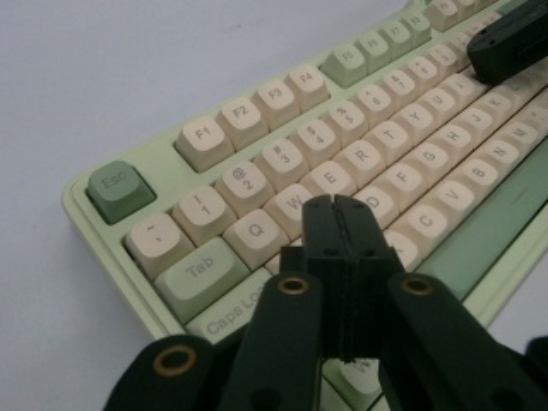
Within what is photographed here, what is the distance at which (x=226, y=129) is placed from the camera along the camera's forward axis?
0.154 meters

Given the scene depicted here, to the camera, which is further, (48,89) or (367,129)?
(48,89)

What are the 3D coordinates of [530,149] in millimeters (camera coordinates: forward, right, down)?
(164, 118, -26)

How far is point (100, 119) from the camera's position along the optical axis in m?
0.205

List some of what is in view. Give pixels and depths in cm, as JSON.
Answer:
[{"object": "keyboard", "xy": [410, 144], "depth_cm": 16.2}]

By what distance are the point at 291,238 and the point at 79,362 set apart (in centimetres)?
8.7

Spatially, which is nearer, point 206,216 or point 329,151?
point 206,216

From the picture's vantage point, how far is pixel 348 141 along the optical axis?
0.159 metres

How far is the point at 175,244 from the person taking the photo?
4.90 inches

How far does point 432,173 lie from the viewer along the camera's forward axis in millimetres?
151

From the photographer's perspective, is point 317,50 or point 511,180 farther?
point 317,50

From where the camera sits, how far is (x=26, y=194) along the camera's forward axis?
17.6cm

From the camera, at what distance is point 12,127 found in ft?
0.656

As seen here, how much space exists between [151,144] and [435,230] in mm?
117

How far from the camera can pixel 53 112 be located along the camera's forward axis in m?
0.207

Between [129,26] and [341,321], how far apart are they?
10.14 inches

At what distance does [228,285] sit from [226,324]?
14 mm

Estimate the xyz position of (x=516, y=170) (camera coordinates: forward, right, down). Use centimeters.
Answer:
(15.9, 10.8, -1.6)
